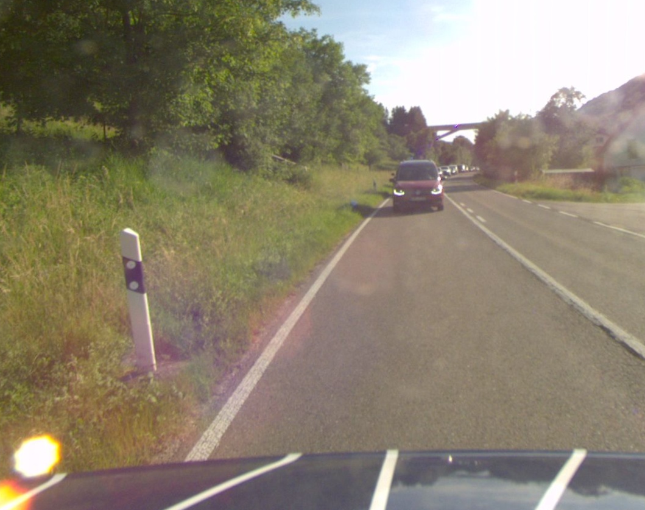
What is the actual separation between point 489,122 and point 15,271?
70828 millimetres

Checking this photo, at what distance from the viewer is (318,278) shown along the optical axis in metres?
8.87

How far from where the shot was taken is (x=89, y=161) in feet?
44.0

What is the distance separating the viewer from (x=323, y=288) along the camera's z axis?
8.12 m

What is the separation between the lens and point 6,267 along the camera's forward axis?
6.66 meters

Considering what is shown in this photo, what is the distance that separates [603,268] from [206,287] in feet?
18.8

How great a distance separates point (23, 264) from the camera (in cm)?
641

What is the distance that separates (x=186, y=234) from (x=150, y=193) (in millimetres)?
2030

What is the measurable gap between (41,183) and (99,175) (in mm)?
1973

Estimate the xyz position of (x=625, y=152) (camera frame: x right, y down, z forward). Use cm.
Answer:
(3046, -1008, 5119)

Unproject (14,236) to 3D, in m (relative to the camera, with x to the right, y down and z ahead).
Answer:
(-3.48, -0.27, 6.96)

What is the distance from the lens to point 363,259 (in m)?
10.3

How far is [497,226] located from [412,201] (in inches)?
178

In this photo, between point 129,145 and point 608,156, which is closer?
point 129,145

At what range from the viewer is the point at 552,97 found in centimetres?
4102

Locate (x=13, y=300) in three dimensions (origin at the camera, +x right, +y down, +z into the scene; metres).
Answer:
(-2.56, 0.34, 5.19)

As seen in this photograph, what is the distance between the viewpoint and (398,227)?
588 inches

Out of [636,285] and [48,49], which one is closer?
[636,285]

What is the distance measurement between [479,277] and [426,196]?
34.5 feet

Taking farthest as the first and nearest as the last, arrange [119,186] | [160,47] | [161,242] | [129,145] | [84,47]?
[129,145]
[160,47]
[84,47]
[119,186]
[161,242]

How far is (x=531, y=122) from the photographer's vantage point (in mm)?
40846

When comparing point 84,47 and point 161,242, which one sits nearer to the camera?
point 161,242

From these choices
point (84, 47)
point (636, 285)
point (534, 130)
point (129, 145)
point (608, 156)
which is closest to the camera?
point (636, 285)
